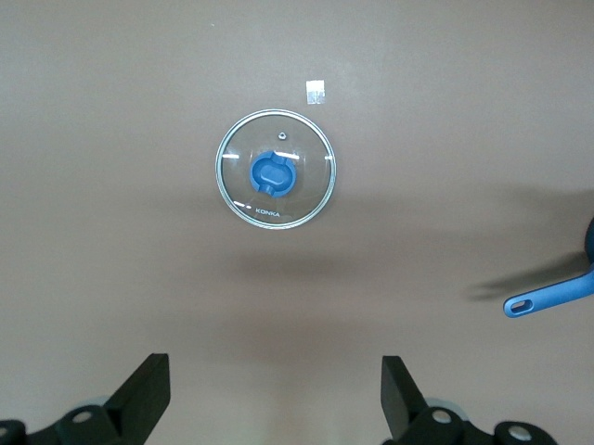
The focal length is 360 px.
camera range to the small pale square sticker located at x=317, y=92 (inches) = 19.2
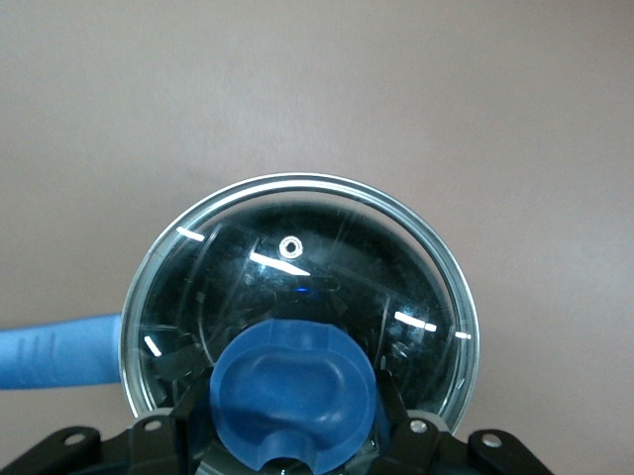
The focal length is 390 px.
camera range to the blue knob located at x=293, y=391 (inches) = 5.4
